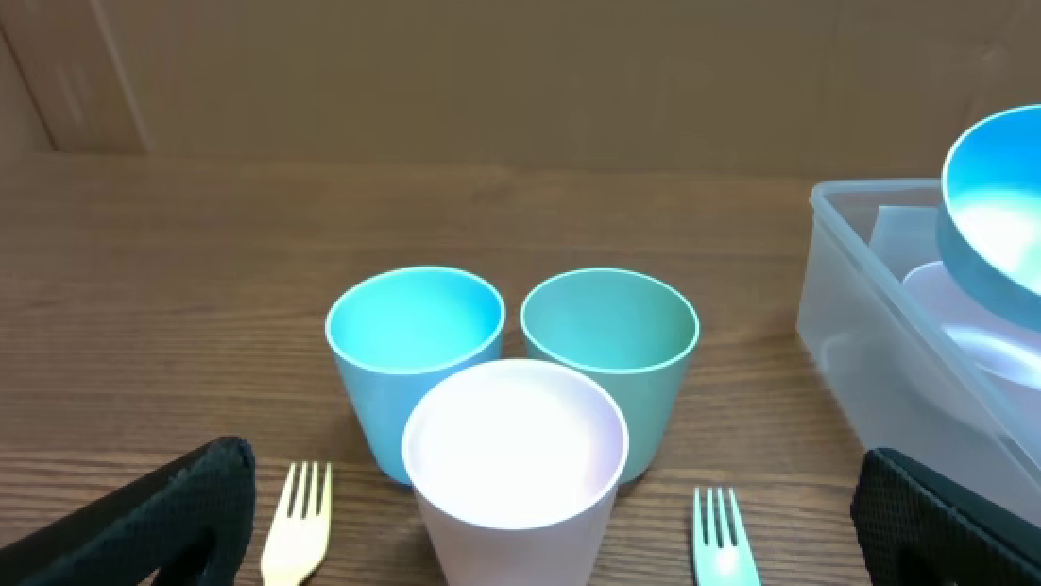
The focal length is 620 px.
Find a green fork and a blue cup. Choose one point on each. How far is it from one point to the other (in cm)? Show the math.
Green fork: pixel (722, 560), depth: about 25.7 cm
Blue cup: pixel (416, 322), depth: about 30.2 cm
Gap across the image: about 16.9 cm
Depth gap = 30.2 - 25.7 = 4.5 cm
Total distance = sqrt(gap across the image^2 + depth gap^2) = sqrt(16.9^2 + 4.5^2) = 17.5 cm
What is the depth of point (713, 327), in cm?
40.2
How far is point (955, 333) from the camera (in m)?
0.37
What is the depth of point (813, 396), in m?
0.35
